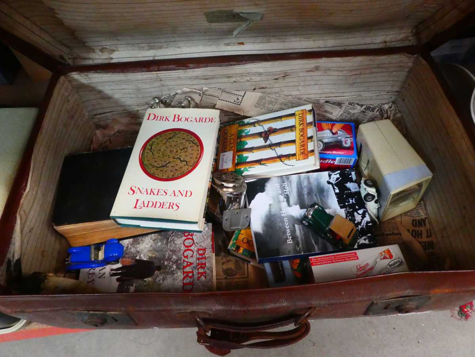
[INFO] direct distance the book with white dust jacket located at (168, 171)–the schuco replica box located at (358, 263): 356 millimetres
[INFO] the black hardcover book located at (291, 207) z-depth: 753 millimetres
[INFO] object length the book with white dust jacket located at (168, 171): 223 millimetres
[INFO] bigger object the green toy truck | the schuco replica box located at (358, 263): The schuco replica box
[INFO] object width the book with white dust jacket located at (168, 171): 147 millimetres
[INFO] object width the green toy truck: 49 millimetres
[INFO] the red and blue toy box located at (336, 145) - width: 98 millimetres
